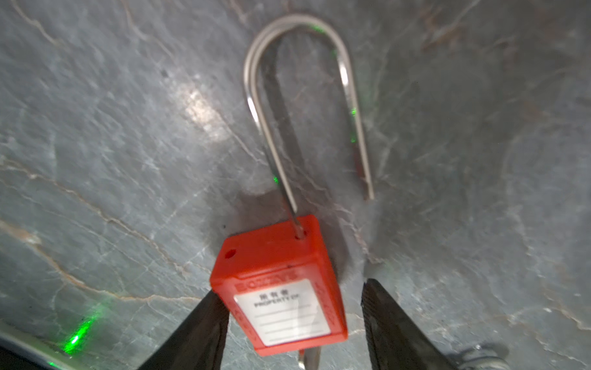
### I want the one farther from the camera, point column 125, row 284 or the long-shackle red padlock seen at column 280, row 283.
point column 125, row 284

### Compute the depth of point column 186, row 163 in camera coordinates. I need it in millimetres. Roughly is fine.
74 millimetres

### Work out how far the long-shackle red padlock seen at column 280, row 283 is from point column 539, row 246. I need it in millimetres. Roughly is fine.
110 millimetres

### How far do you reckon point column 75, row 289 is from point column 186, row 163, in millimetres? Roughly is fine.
92 millimetres

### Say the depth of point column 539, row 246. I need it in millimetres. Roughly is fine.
94 millimetres

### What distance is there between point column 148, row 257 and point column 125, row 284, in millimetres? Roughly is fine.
23 millimetres

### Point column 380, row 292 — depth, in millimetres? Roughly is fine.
85 millimetres

